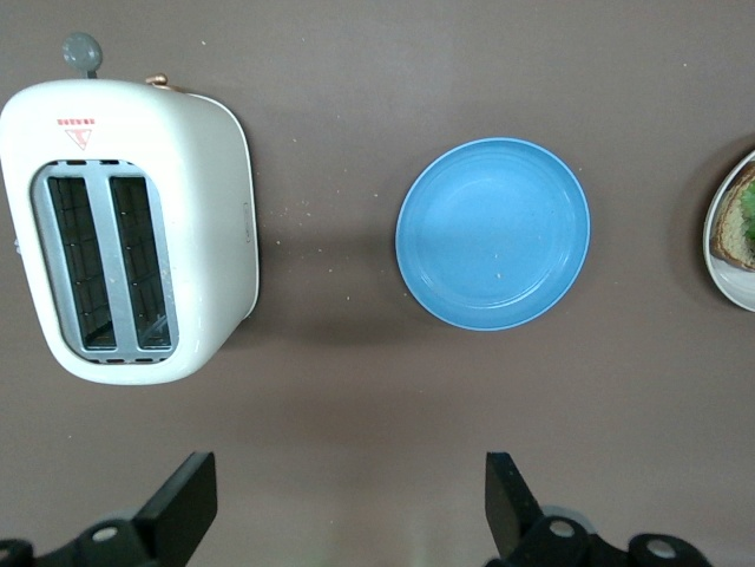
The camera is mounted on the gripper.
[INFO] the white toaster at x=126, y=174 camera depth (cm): 31.0
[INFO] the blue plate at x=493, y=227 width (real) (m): 0.198
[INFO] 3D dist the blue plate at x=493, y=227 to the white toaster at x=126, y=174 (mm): 338
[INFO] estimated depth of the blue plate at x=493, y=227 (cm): 48.0
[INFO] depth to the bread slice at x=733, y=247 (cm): 47.8
